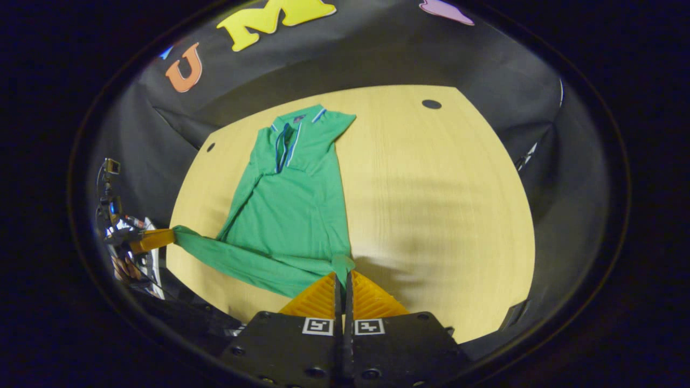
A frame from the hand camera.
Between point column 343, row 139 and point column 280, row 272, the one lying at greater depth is point column 343, row 139.
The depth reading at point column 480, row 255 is 19cm.
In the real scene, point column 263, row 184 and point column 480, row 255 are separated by 44cm, point to point.
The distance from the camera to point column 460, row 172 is 26cm.
